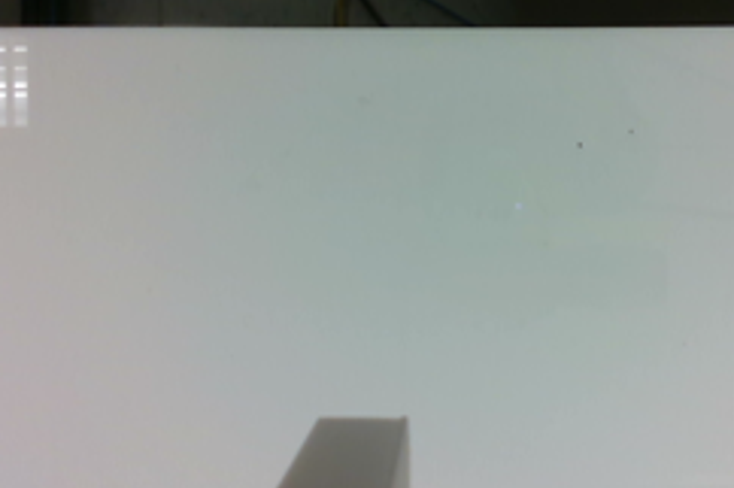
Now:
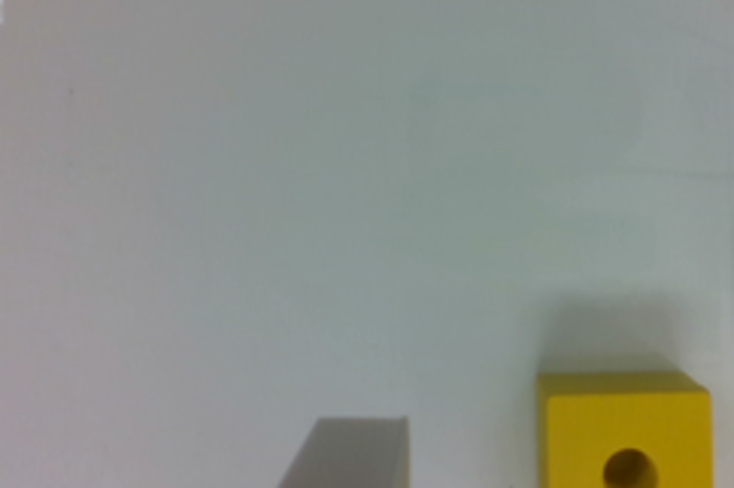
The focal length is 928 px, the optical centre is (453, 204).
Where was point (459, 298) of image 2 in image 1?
out of view
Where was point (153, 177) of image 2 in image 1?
out of view
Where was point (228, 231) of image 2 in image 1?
out of view
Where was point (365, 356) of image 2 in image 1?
out of view
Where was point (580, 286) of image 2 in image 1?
out of view
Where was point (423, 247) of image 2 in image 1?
out of view
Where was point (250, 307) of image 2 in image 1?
out of view
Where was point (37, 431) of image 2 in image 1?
out of view
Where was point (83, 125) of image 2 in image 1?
out of view
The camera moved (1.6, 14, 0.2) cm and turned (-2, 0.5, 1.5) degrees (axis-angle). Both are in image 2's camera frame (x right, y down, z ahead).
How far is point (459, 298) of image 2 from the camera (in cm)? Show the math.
In image 1: out of view, so can't triangulate
Estimated depth ≈ 29.4 cm
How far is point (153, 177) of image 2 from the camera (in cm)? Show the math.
In image 1: out of view, so can't triangulate
Estimated depth ≈ 29.1 cm
